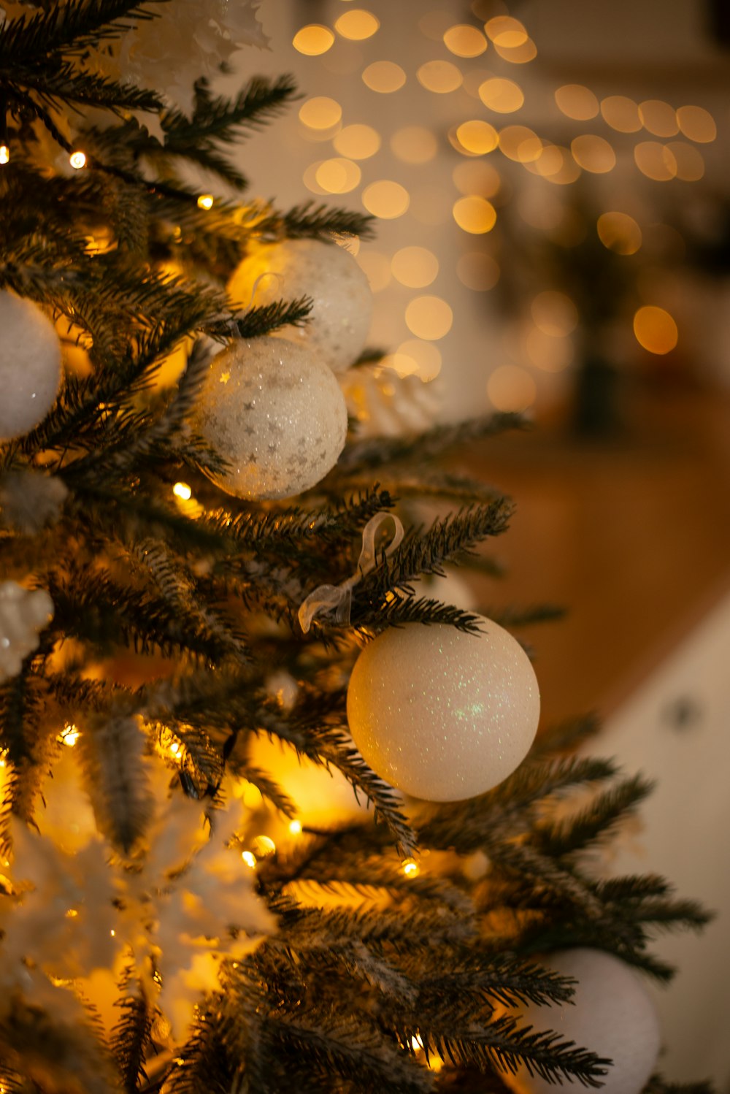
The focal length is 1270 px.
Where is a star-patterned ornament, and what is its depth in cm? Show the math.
Position in the image: (271, 418)
Edge pixels: (252, 338), (288, 496)
Apparent size = √((288 − 252)² + (496 − 338)²) = 162 px
True size ≈ 7.0 cm
Distance from the camera = focal length × true size ÷ apparent size = 1270 × 7.0 ÷ 162 = 54.9 cm
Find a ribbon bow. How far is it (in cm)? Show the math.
Position in the image: (343, 592)
Edge pixels: (304, 632), (398, 518)
Apparent size = √((398 − 304)² + (632 − 518)²) = 148 px
True size ≈ 6.5 cm
Distance from the camera = focal length × true size ÷ apparent size = 1270 × 6.5 ÷ 148 = 55.8 cm
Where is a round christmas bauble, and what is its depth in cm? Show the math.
Position in the image: (444, 709)
Edge pixels: (347, 707), (538, 709)
Apparent size = √((538 − 347)² + (709 − 707)²) = 191 px
True size ≈ 8.2 cm
Distance from the camera = focal length × true size ÷ apparent size = 1270 × 8.2 ÷ 191 = 54.5 cm
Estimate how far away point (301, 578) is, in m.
0.597
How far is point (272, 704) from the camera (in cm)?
59.4
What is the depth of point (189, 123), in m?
0.593
